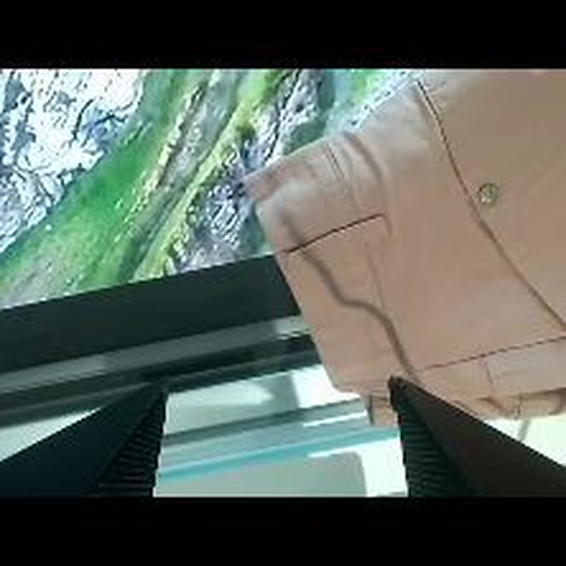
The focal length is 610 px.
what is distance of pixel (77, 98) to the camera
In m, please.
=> approximately 0.302 m
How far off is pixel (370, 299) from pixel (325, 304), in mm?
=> approximately 24 mm
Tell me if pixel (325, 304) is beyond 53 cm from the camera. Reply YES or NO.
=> NO
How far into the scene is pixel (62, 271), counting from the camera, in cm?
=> approximately 32.8 cm
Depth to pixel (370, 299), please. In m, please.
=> approximately 0.320 m
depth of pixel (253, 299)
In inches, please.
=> approximately 13.2 in
